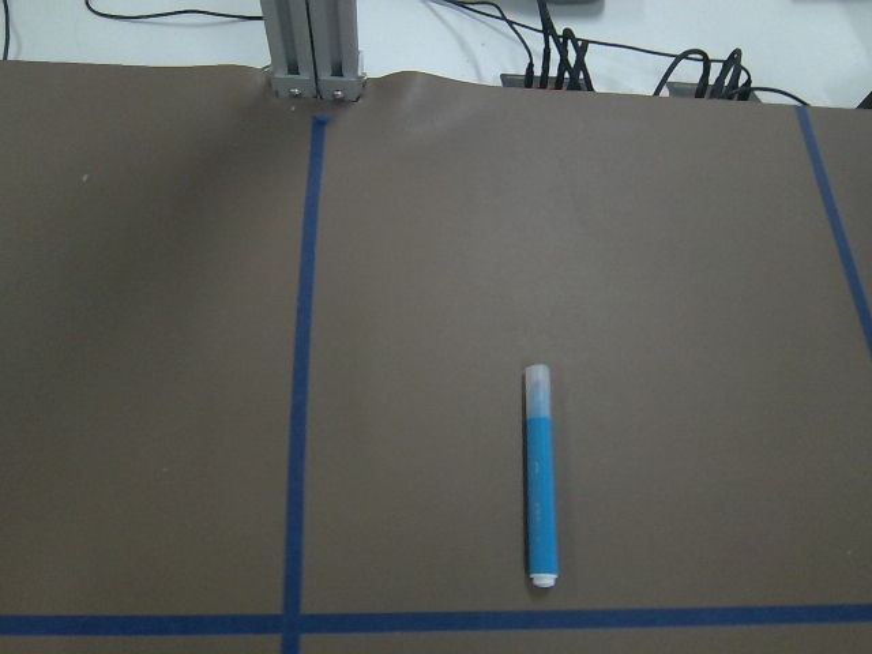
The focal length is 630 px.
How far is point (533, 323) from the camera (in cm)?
43.7
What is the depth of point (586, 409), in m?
0.416
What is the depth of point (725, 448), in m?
0.411
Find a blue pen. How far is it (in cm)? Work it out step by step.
Pixel: (537, 378)
Edge pixels: (534, 365), (544, 586)
Size in the image = √((544 − 534)² + (586 − 365)²) = 221 px
Real size ≈ 13.5 cm
Depth = focal length × real size / size in the image = 630 × 13.5 / 221 = 38.5 cm
